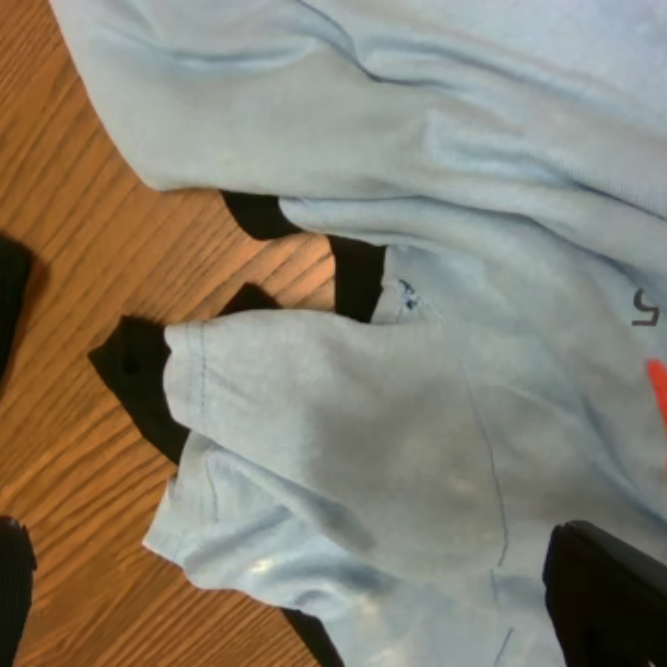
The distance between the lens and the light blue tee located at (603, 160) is 18 cm.
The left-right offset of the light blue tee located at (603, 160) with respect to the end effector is 9 cm to the right.
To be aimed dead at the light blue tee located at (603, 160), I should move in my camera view up.
